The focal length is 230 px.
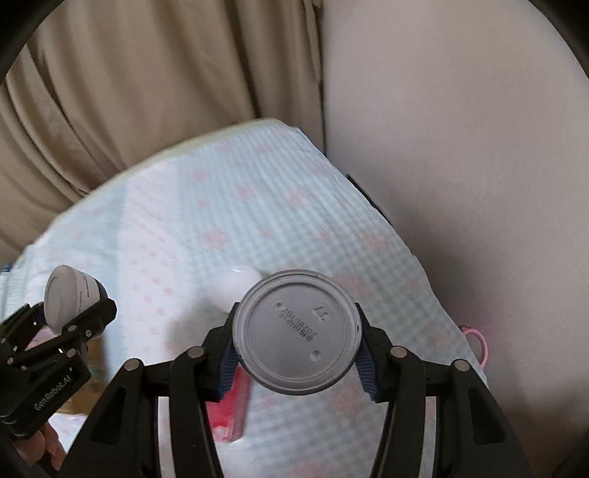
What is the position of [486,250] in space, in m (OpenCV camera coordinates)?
(0.351, 0.004, 0.301)

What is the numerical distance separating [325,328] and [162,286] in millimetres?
353

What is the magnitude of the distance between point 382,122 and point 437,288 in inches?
16.53

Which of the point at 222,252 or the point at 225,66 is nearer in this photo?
the point at 222,252

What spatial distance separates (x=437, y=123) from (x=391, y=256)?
0.263 meters

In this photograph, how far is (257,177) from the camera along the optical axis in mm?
470

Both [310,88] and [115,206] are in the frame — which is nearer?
[115,206]

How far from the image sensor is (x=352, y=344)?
0.088 metres

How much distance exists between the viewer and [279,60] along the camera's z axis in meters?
0.537

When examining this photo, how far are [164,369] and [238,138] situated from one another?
623mm

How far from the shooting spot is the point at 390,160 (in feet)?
1.591

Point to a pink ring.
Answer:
[479,342]

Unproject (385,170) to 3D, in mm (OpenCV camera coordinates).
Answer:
(232, -199, 516)

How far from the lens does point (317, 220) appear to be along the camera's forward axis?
1.289 ft

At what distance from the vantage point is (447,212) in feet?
1.220

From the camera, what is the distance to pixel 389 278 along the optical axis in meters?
0.317

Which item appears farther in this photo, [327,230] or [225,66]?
[225,66]

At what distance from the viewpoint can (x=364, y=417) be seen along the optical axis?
0.217 metres

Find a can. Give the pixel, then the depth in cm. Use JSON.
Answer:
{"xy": [297, 331], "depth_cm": 9.1}
